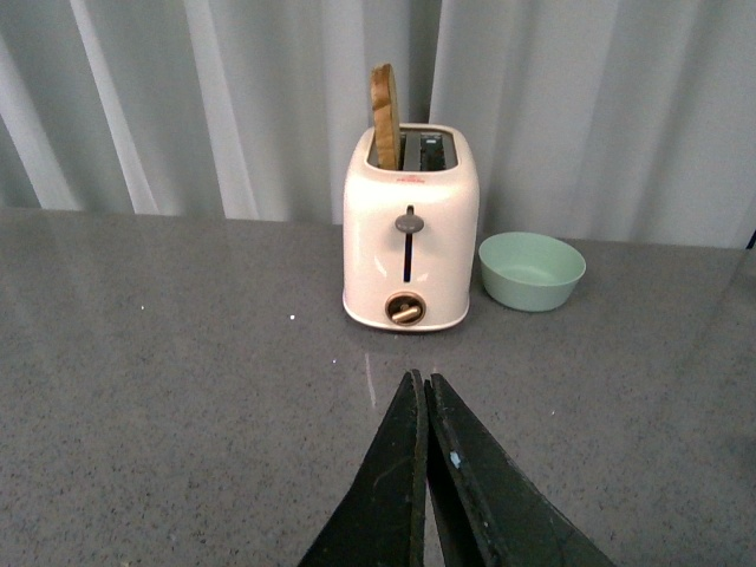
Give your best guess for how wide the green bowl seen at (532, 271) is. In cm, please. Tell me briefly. Roughly 11.3cm.
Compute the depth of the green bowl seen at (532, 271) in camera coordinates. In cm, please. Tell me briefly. The depth is 59.5cm.
